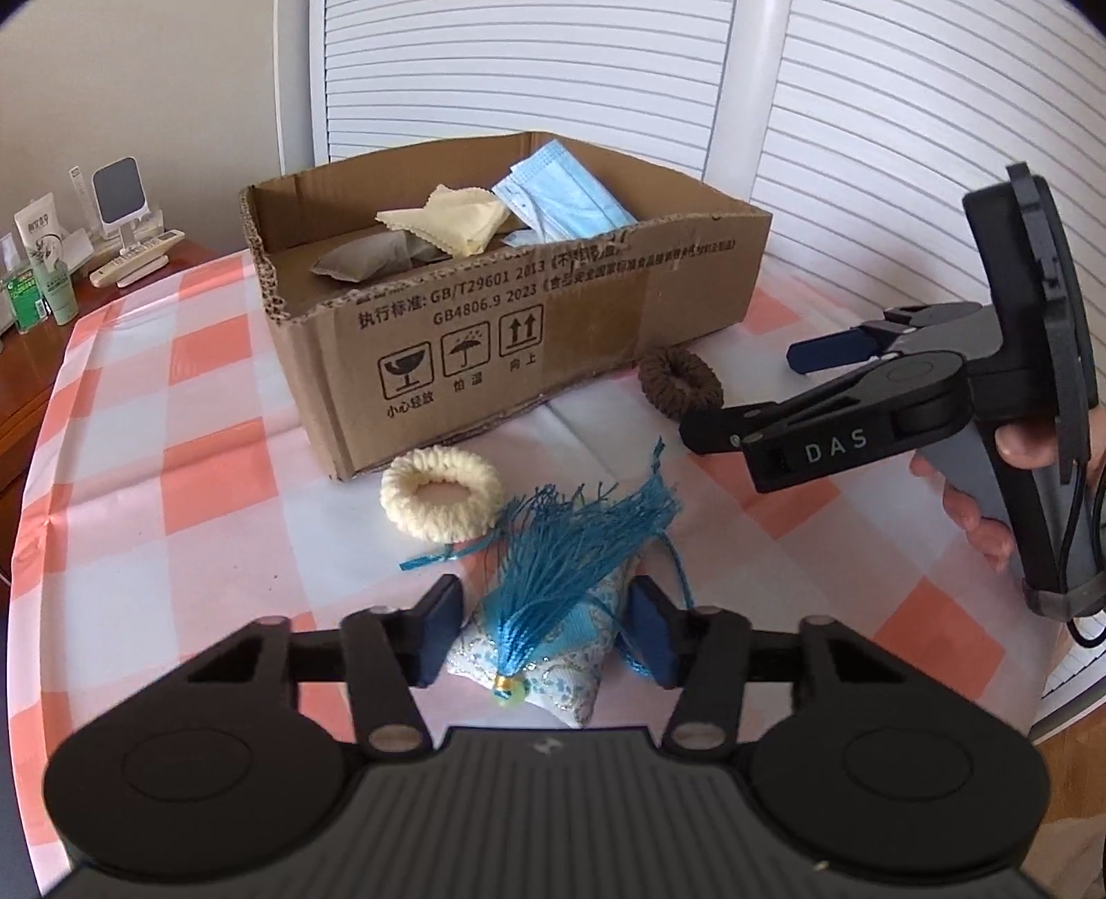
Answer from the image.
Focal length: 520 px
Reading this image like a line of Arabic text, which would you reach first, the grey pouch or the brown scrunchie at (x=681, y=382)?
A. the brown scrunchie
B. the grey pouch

A

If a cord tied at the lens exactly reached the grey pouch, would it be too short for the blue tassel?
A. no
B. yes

A

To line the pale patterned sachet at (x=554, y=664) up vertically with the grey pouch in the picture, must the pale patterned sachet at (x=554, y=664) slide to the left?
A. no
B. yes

B

